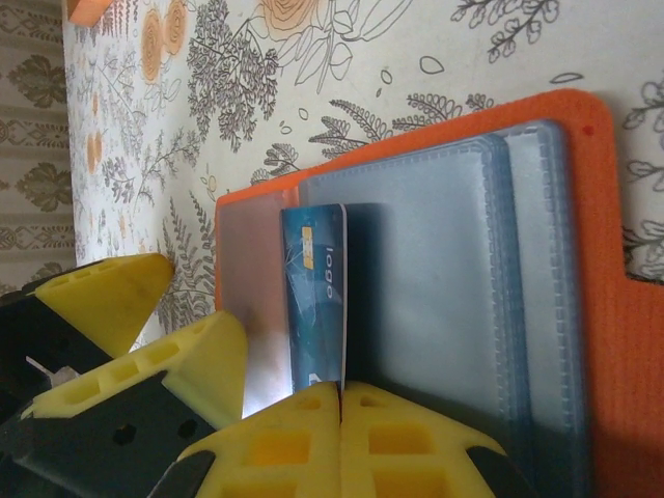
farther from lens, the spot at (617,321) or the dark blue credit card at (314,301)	dark blue credit card at (314,301)
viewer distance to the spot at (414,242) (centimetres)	8.3
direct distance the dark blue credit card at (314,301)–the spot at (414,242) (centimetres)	3.1
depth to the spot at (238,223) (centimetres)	15.6
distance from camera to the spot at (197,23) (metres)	0.181
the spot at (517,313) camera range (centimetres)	6.9
